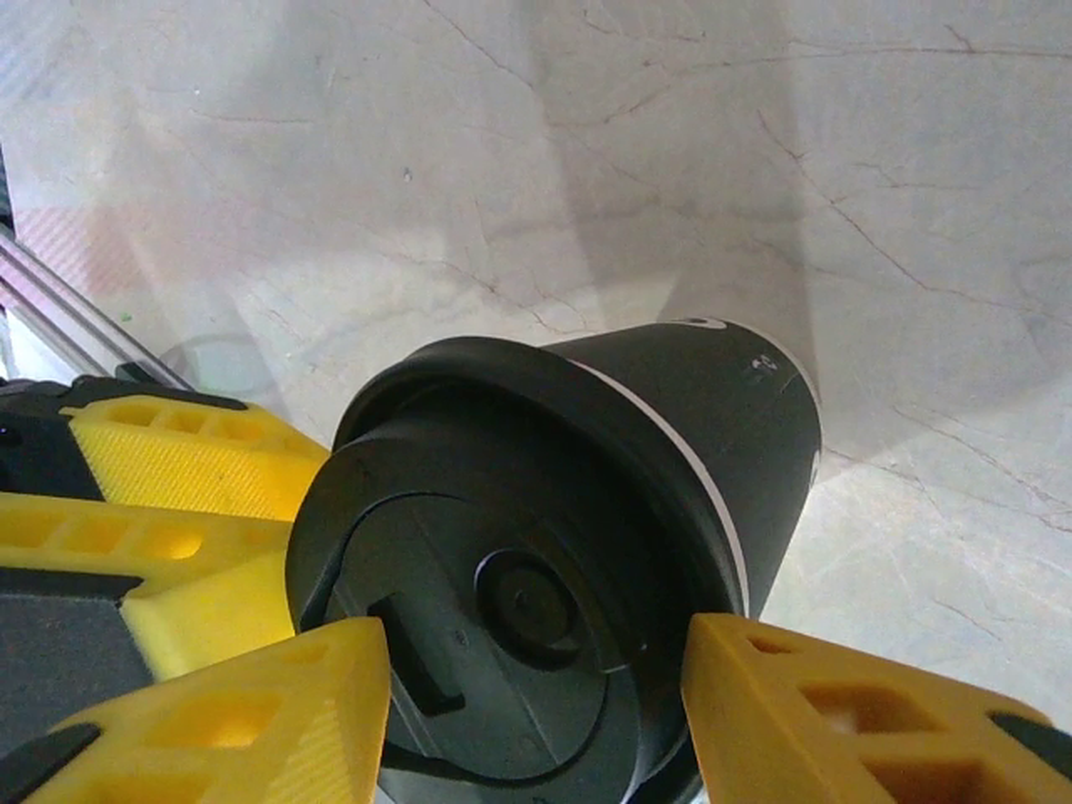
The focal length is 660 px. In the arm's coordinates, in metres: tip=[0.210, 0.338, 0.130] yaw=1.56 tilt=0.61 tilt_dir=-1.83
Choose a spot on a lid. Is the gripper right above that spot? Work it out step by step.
Lid: pixel (521, 572)
Where the gripper would land: (540, 651)
Offset right in the picture ≈ -0.004 m
Offset up in the picture ≈ 0.010 m
Picture right, in the arm's axes = (cos(yaw), sin(yaw)) = (cos(1.56), sin(1.56)) = (0.011, 1.000)
Picture up, in the arm's axes = (-sin(yaw), cos(yaw)) = (-1.000, 0.011)
Move = offset right · picture right + offset up · picture up = -0.004 · (0.011, 1.000) + 0.010 · (-1.000, 0.011) = (-0.010, -0.004) m
Target = tip + move = (0.210, 0.338) + (-0.010, -0.004) = (0.200, 0.334) m
Distance to move = √((-0.010)² + (-0.004)²) = 0.011 m
Lined up (within 0.02 m)? 0.011 < 0.02, so yes
